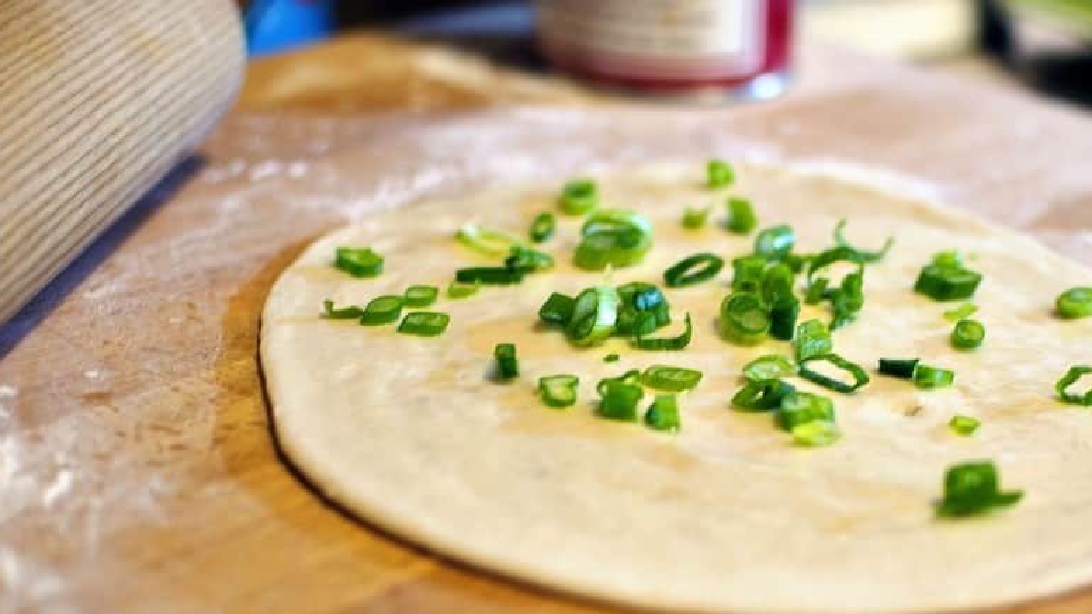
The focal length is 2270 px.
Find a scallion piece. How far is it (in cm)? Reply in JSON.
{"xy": [973, 491], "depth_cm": 43.7}
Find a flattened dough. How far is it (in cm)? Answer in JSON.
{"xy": [744, 468], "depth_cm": 45.0}
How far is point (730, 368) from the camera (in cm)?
48.8
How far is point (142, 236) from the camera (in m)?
0.55
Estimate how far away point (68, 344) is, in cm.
49.3
